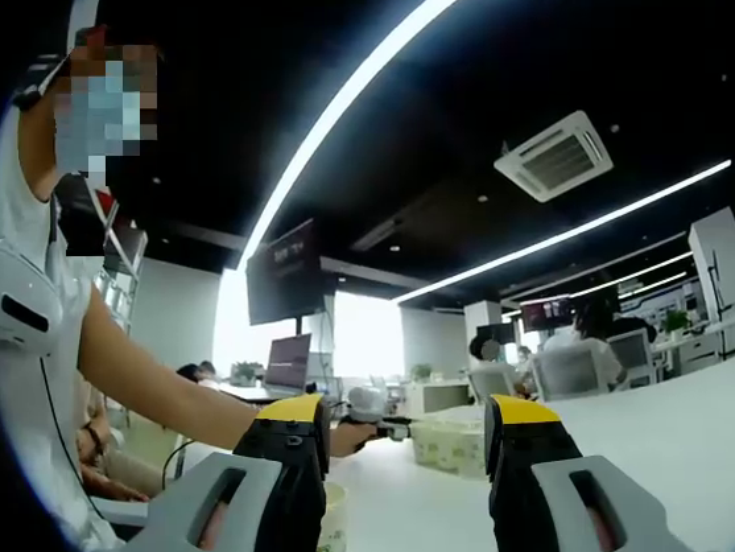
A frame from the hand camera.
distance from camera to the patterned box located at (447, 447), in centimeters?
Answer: 41.1 centimeters
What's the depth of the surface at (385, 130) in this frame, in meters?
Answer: 2.243 meters
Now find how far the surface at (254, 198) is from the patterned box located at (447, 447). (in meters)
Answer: 3.398 meters
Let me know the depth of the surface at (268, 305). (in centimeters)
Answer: 120.8 centimeters
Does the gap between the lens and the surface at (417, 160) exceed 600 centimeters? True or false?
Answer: false
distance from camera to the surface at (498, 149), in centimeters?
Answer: 227.6 centimeters
